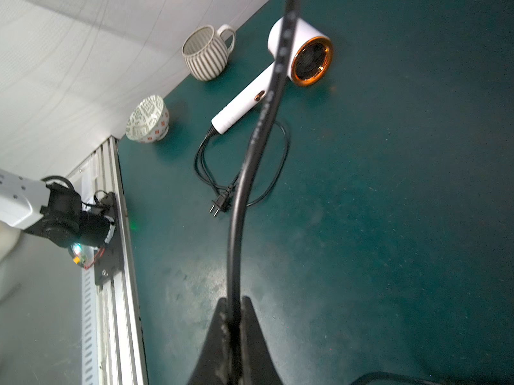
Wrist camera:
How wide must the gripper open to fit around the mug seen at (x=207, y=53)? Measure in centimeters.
11.5 centimeters.
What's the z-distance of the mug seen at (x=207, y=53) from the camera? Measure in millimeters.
492 millimeters.
